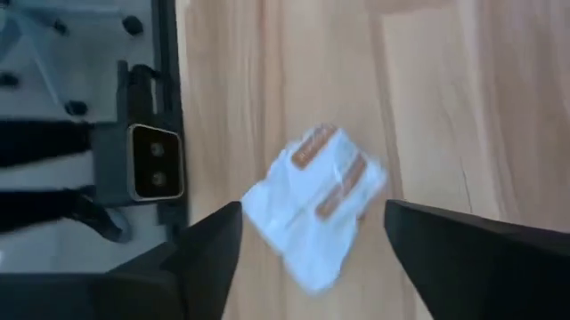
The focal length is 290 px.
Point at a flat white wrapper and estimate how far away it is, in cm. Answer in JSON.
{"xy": [317, 200], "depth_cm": 15.9}
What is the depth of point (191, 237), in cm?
7.6
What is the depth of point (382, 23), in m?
0.177
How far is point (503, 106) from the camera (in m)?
0.160
